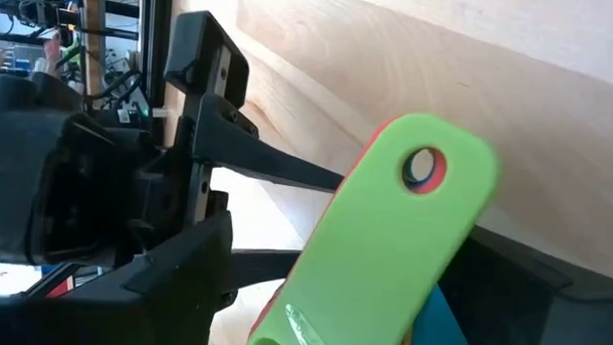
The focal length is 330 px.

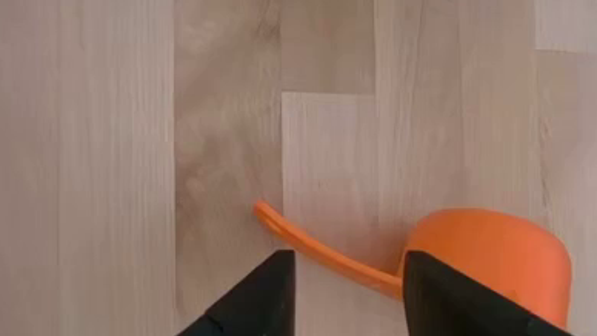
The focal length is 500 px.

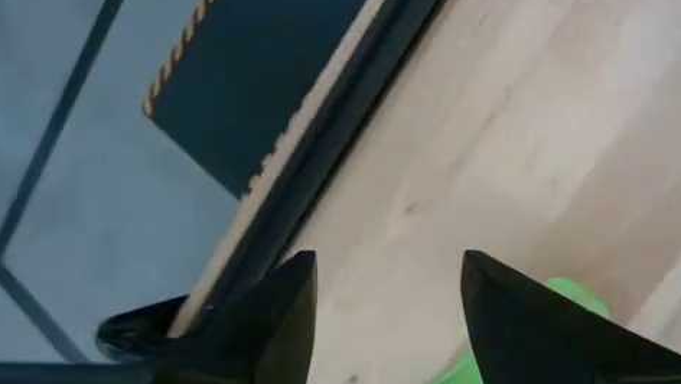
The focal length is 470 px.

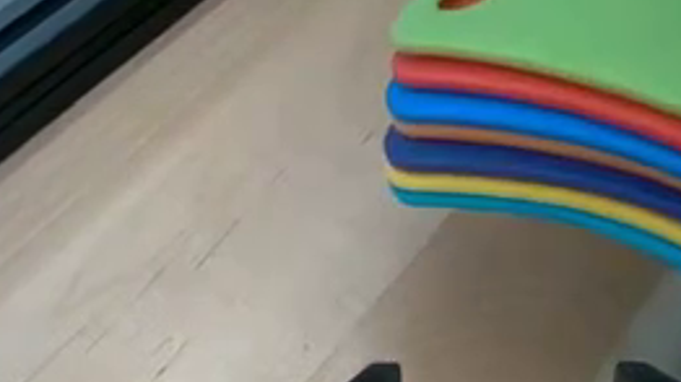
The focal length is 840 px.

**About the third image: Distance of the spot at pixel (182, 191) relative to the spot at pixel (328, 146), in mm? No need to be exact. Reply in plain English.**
Straight line: 1214 mm.

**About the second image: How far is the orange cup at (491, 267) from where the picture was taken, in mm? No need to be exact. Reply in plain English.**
180 mm, roughly.

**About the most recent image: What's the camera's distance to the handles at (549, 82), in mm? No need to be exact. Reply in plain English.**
I'd say 129 mm.

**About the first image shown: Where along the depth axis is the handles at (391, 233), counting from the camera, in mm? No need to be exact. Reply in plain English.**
I'd estimate 70 mm.

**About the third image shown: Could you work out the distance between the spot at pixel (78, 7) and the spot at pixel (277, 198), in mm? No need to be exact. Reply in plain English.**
1677 mm

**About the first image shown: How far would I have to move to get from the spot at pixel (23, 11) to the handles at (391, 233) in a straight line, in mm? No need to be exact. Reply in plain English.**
They're about 1835 mm apart.

